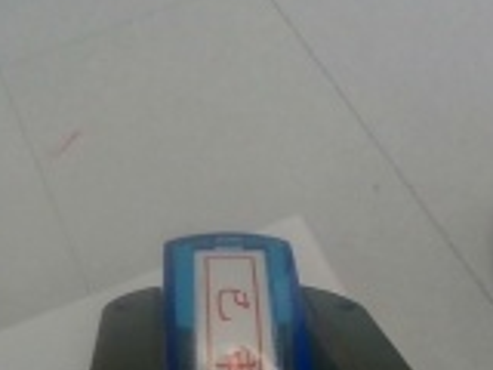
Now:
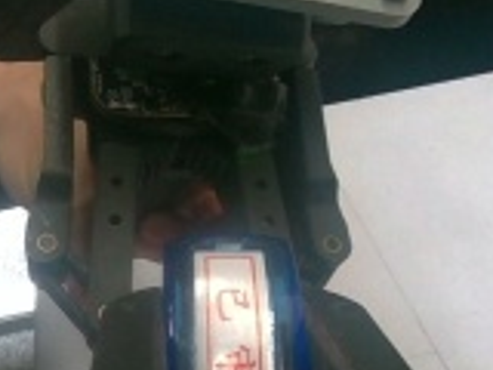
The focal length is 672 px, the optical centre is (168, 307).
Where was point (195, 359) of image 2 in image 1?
moved
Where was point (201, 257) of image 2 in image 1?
moved
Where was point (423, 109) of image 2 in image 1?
out of view
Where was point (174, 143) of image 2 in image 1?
out of view
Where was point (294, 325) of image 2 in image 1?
on the gripper
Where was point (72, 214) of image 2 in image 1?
out of view
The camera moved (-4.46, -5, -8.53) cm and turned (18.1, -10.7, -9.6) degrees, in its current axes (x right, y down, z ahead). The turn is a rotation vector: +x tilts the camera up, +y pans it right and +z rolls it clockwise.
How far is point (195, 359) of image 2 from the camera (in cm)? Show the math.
In image 1: it moved, so can't triangulate
Depth by eye ≈ 9.2 cm
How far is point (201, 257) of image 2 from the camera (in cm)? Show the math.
In image 1: it moved, so can't triangulate
Depth by eye ≈ 10.0 cm
